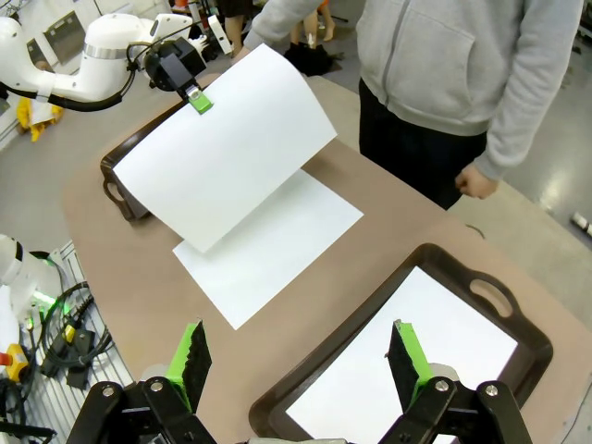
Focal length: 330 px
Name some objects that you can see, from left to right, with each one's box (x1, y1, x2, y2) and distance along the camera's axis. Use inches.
1. brown plastic tray: [100, 101, 186, 222], 26.3 in
2. brown plastic tray: [249, 244, 553, 441], 15.5 in

